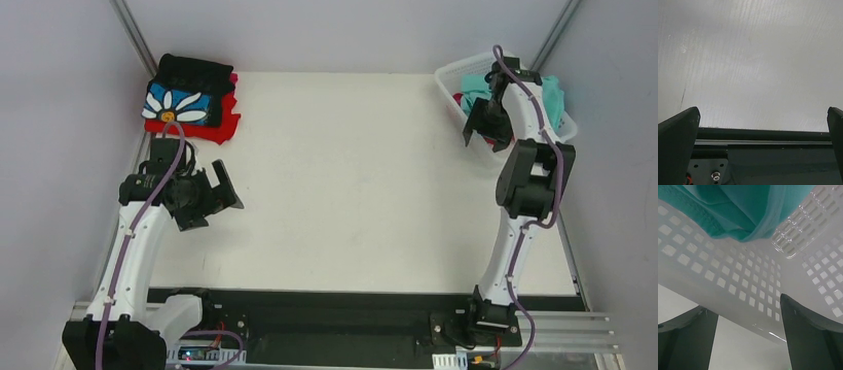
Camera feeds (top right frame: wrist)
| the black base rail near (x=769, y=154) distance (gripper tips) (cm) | 25 |
